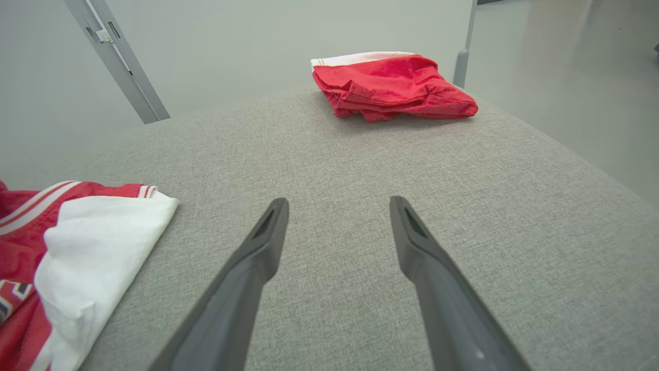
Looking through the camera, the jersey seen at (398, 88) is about 0.294 m away.
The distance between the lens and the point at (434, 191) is 0.210 m.
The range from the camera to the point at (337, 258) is 0.176 m.
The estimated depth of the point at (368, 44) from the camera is 0.760 m.
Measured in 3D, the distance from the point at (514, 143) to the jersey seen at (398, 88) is 0.133 m.
